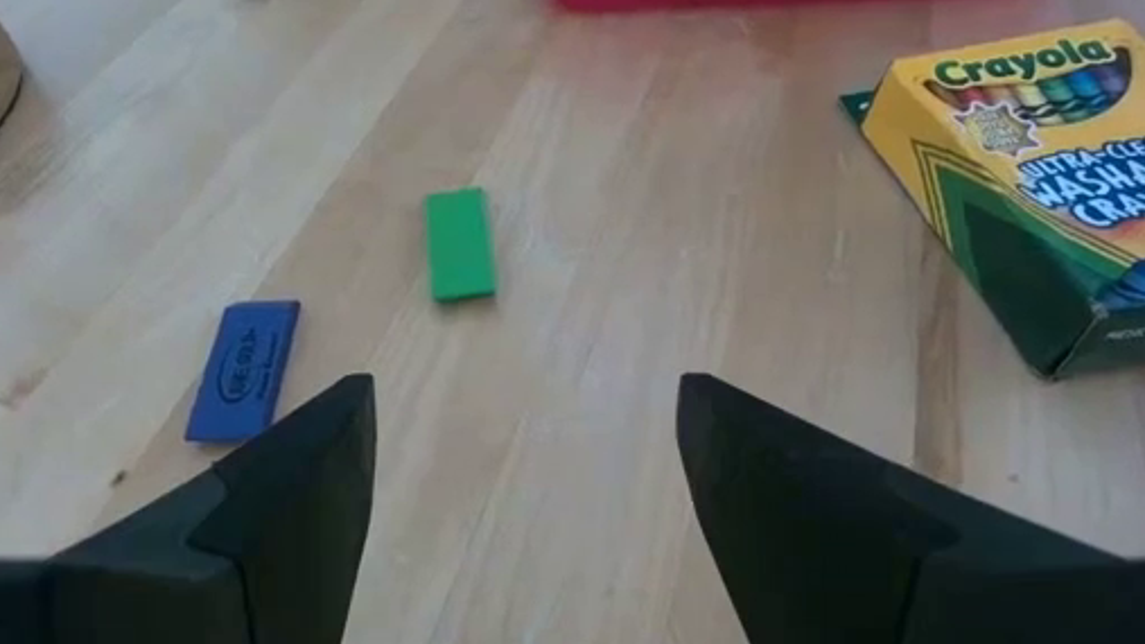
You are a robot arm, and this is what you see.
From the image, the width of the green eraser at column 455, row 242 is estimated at 0.020 meters.
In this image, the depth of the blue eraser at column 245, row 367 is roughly 0.204 meters.
